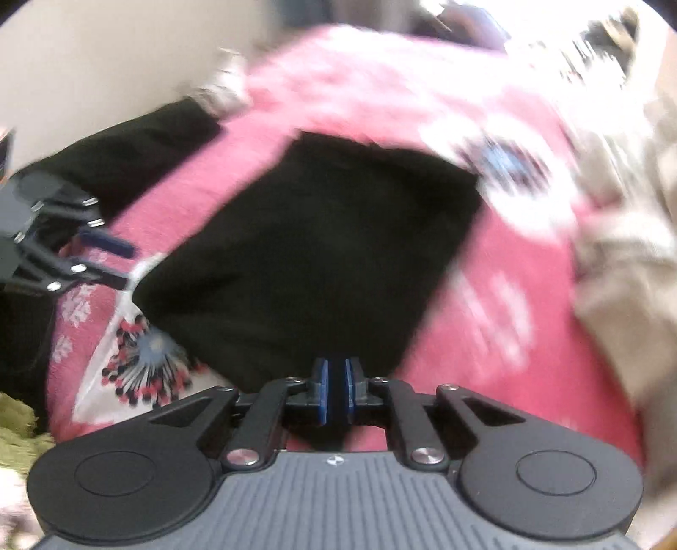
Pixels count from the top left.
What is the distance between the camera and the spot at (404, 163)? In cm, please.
around 28.8 cm
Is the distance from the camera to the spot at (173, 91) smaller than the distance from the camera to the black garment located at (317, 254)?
no
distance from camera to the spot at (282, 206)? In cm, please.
around 28.8 cm
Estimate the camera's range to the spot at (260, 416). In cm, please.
around 7.1 cm
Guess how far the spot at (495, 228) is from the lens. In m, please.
around 0.276 m
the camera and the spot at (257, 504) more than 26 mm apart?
yes
